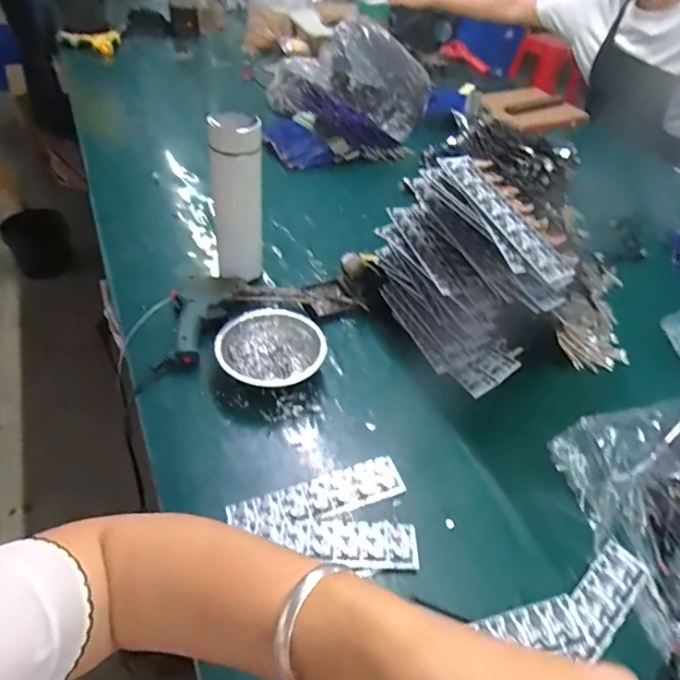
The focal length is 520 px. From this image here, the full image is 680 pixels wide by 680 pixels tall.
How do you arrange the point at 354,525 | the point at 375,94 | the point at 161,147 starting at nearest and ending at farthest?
the point at 354,525 < the point at 375,94 < the point at 161,147

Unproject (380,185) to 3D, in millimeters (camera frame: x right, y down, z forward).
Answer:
(80, -303, 1014)

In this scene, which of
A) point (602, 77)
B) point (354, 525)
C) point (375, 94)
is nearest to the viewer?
point (354, 525)

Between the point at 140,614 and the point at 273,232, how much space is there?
652 millimetres

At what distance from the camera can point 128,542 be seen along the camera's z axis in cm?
31.0

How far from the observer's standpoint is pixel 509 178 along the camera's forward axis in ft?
1.86

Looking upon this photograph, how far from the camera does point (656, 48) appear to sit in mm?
1229

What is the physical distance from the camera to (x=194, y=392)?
1.961 ft

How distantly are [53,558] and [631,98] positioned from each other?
5.125ft

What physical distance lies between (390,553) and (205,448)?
0.719ft

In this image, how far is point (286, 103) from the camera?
1.19 m

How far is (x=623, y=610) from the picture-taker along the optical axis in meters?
0.46

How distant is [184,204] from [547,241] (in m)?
0.66

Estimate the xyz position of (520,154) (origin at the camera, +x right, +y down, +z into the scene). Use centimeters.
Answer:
(32.7, -33.5, 93.0)

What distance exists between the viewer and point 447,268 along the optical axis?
608 millimetres

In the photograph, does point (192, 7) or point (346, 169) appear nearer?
point (346, 169)

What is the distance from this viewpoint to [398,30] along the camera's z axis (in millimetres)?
1600

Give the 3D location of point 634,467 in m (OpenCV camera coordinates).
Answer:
(0.294, 0.127, 0.514)

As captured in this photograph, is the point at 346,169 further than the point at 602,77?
No

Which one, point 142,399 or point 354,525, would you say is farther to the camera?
point 142,399

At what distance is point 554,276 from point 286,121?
0.84m

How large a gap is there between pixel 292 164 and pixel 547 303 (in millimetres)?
647

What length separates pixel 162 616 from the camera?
297mm
